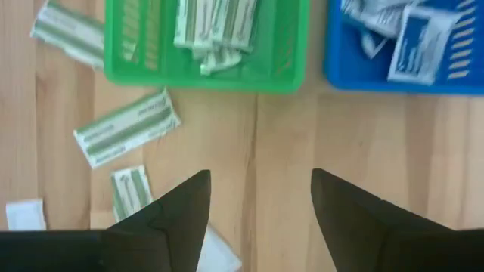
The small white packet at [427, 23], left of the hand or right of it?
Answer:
right
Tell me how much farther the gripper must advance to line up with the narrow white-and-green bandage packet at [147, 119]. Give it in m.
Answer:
0.095 m
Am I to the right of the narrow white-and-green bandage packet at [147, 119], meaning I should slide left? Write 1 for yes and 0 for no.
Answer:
1
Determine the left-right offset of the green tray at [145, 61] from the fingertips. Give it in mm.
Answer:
left by 78 mm
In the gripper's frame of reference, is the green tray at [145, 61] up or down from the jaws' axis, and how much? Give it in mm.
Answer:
up by 45 mm
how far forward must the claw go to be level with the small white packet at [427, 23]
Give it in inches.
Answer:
3.6 in
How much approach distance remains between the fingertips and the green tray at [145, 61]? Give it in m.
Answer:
0.084 m
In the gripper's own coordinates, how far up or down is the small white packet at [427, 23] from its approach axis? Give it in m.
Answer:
up by 0.070 m
